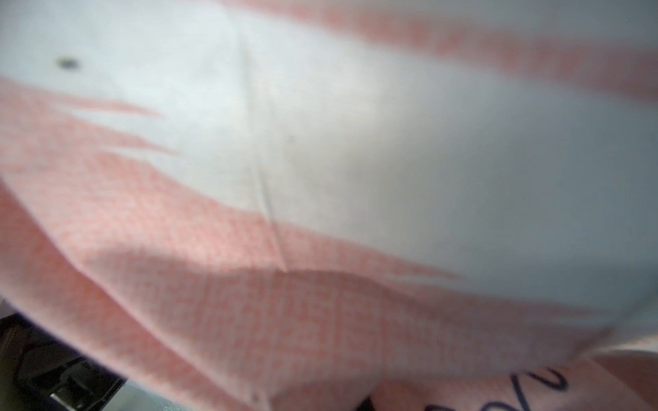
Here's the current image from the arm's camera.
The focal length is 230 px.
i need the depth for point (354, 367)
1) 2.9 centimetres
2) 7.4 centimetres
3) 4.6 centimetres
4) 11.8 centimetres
2) 7.4 centimetres
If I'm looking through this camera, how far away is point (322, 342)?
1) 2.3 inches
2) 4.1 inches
2) 4.1 inches
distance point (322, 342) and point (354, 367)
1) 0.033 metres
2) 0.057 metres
1) 0.033 metres
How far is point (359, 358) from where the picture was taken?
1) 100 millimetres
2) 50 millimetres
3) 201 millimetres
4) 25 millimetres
1) 100 millimetres
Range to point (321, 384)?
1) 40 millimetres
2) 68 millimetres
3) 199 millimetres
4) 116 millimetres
2) 68 millimetres
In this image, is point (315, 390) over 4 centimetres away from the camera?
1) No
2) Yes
2) Yes
